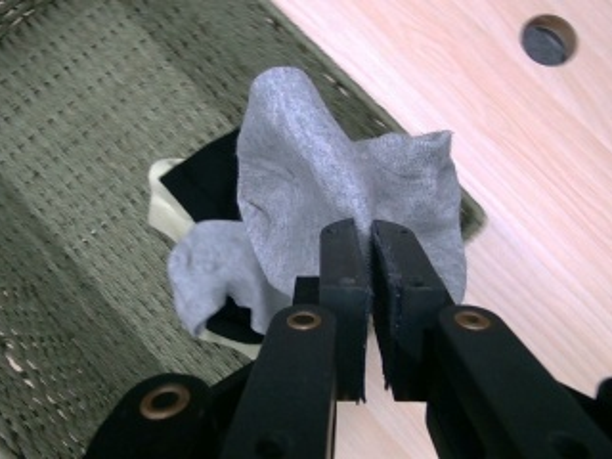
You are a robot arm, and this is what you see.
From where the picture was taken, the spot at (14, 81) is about 14.3 inches away.
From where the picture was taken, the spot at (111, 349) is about 12.8 inches away.
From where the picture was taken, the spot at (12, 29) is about 14.6 inches away.
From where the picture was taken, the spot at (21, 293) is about 12.8 inches away.
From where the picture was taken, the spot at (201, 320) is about 10.8 inches away.
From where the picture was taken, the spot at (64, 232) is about 13.4 inches away.
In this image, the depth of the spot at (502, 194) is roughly 13.1 inches.
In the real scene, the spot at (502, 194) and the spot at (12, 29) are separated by 17.4 inches, point to point.
